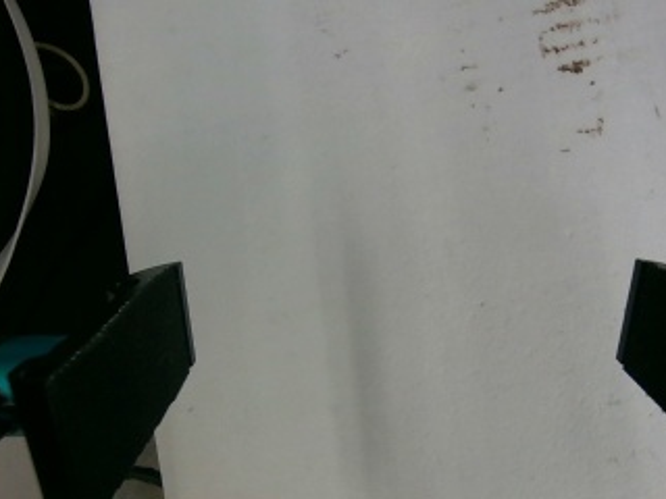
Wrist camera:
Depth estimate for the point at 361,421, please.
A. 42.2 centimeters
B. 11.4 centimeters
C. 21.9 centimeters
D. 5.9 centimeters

C.

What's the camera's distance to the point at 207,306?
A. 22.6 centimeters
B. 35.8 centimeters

A.

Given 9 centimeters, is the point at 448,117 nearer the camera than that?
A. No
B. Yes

A.

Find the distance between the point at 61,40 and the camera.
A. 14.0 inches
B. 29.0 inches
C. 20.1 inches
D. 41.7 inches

A.

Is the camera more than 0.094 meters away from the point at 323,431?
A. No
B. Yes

B.

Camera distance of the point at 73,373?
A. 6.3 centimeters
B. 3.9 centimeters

A.

